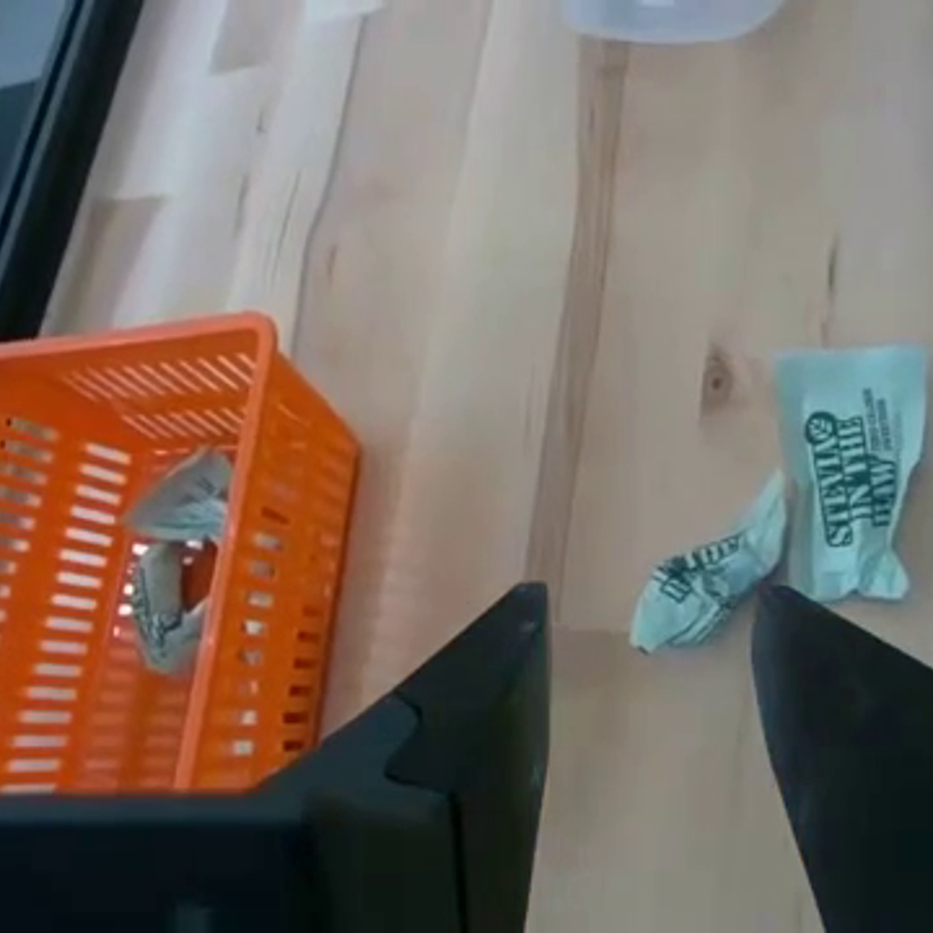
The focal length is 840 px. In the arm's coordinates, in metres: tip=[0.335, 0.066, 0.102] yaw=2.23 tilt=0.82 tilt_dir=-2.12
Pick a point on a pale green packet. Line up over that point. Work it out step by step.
Pale green packet: pixel (848, 390)
Going straight down, the gripper lands at: (771, 710)
Gap right in the picture ~ 0.027 m
Gap up in the picture ~ 0.073 m
Picture right, in the arm's axes = (cos(yaw), sin(yaw)) = (cos(2.23), sin(2.23)) = (-0.612, 0.790)
Picture up, in the arm's axes = (-sin(yaw), cos(yaw)) = (-0.790, -0.612)
Move = gap right * picture right + gap up * picture up = 0.027 * (-0.612, 0.790) + 0.073 * (-0.790, -0.612) = (-0.074, -0.023) m
Target = tip + move = (0.335, 0.066) + (-0.074, -0.023) = (0.261, 0.043) m
Length of the move = sqrt((-0.074)**2 + (-0.023)**2) = 0.077 m
Already lined up (within 0.02 m)? 0.077 >= 0.02, so no
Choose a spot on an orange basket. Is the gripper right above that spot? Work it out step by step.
Orange basket: pixel (27, 708)
Going straight down, the gripper lands at: (771, 710)
Gap right in the picture ~ -0.214 m
Gap up in the picture ~ 0.008 m
Picture right, in the arm's axes = (cos(yaw), sin(yaw)) = (cos(2.23), sin(2.23)) = (-0.612, 0.790)
Picture up, in the arm's axes = (-sin(yaw), cos(yaw)) = (-0.790, -0.612)
Move = gap right * picture right + gap up * picture up = -0.214 * (-0.612, 0.790) + 0.008 * (-0.790, -0.612) = (0.125, -0.174) m
Target = tip + move = (0.335, 0.066) + (0.125, -0.174) = (0.460, -0.108) m
Length of the move = sqrt(0.125**2 + (-0.174)**2) = 0.214 m
Lined up (within 0.02 m)? 0.214 >= 0.02, so no
